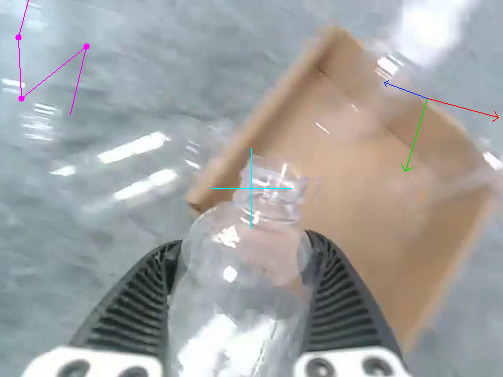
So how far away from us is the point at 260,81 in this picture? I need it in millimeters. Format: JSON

{"result_mm": 280}

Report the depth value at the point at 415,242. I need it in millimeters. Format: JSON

{"result_mm": 279}

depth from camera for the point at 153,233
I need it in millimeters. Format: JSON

{"result_mm": 242}

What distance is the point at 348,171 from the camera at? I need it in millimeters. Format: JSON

{"result_mm": 287}

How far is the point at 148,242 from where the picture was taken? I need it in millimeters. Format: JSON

{"result_mm": 240}

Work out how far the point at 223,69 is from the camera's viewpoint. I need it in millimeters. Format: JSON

{"result_mm": 275}

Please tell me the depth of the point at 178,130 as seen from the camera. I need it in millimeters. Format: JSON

{"result_mm": 258}

